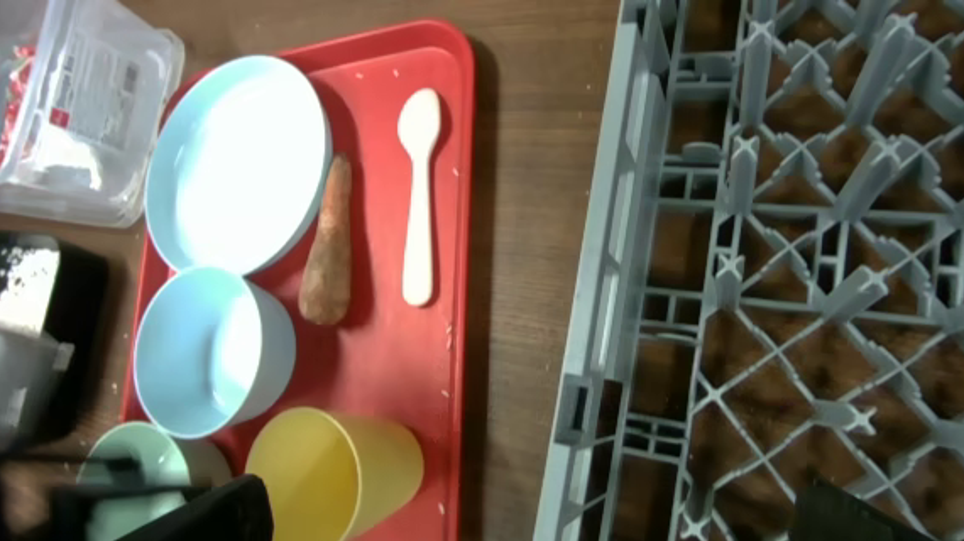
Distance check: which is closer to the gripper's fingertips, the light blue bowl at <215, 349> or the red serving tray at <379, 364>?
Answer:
The red serving tray
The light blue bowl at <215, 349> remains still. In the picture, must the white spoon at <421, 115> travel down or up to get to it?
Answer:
Down
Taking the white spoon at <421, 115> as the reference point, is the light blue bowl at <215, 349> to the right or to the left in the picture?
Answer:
Left
